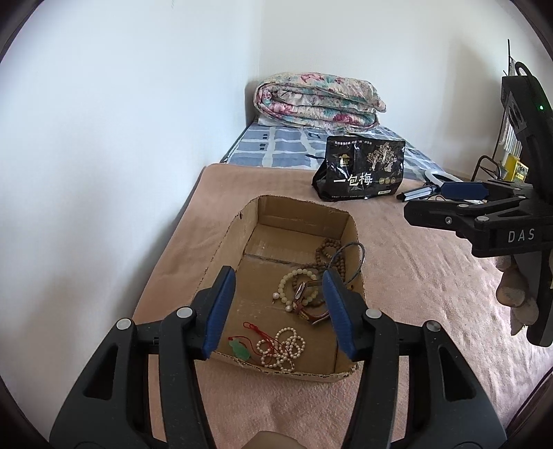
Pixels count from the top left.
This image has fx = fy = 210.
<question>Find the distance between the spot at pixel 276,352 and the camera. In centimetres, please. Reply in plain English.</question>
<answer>20.5 cm.</answer>
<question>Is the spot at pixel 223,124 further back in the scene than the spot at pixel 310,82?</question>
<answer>Nope.</answer>
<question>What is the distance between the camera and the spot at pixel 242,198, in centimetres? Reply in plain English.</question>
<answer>I'd estimate 46.6 cm.</answer>
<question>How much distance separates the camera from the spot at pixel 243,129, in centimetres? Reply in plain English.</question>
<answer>It's about 102.1 cm away.</answer>
